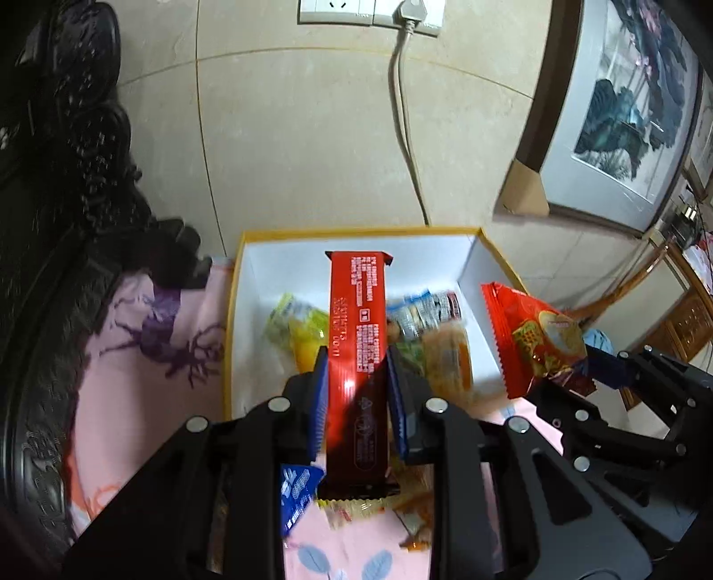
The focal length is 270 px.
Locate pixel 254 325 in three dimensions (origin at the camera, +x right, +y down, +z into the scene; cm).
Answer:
(-12.6, 5.2, 32.4)

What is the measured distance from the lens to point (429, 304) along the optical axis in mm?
350

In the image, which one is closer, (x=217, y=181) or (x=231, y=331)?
(x=231, y=331)

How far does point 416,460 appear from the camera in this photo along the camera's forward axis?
0.06m

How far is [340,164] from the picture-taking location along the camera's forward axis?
0.36 metres

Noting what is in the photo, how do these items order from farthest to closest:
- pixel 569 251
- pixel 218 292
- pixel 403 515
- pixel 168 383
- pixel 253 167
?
pixel 569 251, pixel 218 292, pixel 253 167, pixel 168 383, pixel 403 515

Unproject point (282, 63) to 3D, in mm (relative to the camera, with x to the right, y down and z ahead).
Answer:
(-88, -265, 241)

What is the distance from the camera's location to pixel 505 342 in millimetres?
115

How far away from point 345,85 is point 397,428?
1.156ft

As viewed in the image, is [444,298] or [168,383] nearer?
[168,383]

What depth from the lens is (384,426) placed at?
0.326ft

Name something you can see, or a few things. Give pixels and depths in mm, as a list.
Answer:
- biscuit packet [539,339]: 107 mm
- pink flowered tablecloth [147,357]: 290 mm
- open yellow box [289,267]: 350 mm
- long red snack bar [358,330]: 117 mm

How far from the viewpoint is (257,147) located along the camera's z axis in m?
0.32

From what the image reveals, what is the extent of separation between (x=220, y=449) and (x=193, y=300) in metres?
0.37

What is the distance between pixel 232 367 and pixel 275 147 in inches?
11.05

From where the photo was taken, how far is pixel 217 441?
0.205 ft

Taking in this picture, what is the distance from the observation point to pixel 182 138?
0.28 m

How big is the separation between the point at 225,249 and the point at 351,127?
28.9 centimetres
